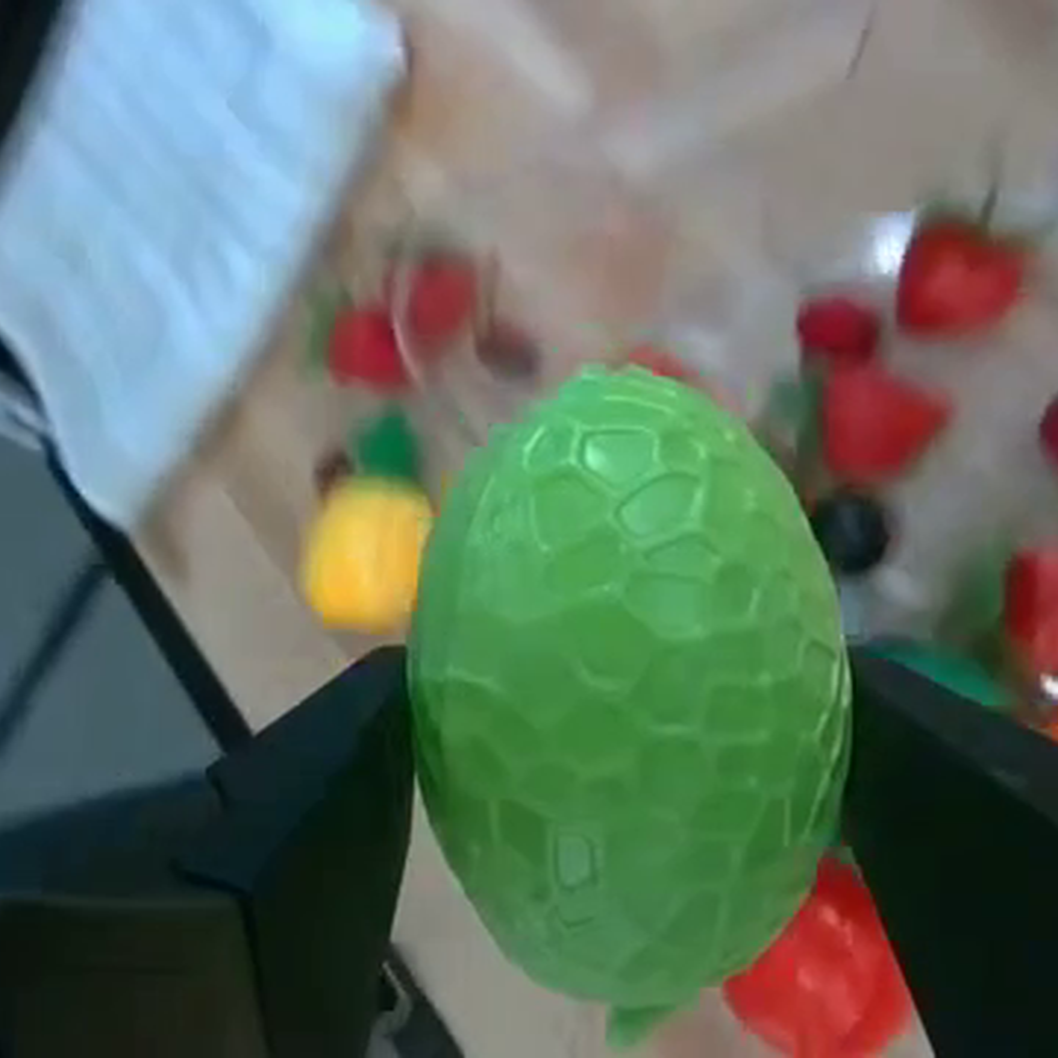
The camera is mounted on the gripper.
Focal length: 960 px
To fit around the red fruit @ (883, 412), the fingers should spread 3.0 cm.
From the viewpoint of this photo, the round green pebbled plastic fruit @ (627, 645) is 8.1 cm away.
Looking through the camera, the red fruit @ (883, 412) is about 25.5 cm away.
